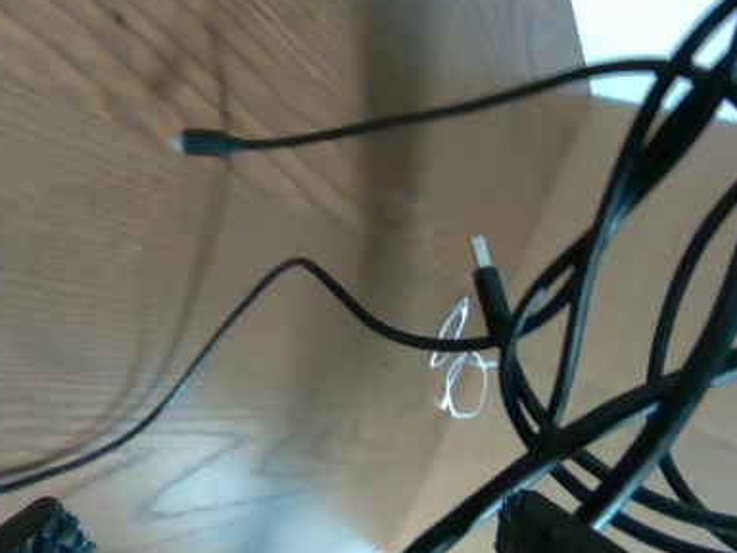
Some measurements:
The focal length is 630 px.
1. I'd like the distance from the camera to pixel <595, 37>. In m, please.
Looking through the camera, pixel <595, 37> is about 0.862 meters away.
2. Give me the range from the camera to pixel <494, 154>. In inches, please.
The camera sees pixel <494, 154> at a depth of 29.1 inches.
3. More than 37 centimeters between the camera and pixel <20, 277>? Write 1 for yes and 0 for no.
0
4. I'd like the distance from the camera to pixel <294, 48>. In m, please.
The depth of pixel <294, 48> is 0.366 meters.
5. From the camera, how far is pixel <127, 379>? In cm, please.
In camera coordinates, pixel <127, 379> has a depth of 33.7 centimeters.
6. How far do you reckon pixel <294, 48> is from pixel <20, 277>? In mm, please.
The real-world distance between pixel <294, 48> and pixel <20, 277> is approximately 204 millimeters.
